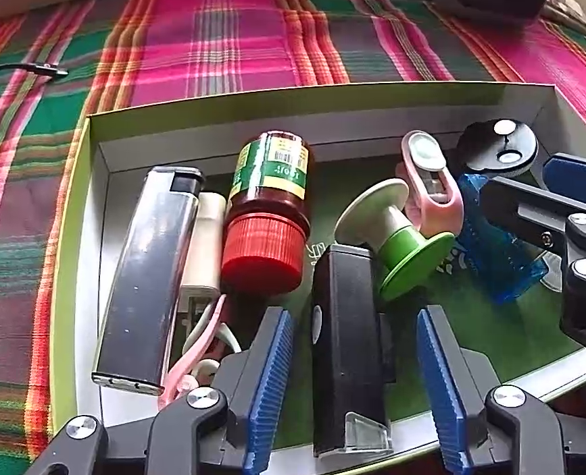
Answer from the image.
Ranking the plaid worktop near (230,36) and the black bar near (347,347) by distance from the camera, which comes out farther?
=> plaid worktop
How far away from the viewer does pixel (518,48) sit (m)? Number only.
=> 0.297
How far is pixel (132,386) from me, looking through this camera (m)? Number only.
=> 0.105
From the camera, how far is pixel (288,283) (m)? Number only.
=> 0.138
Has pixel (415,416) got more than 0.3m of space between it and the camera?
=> No
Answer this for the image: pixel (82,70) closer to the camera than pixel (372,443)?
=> No
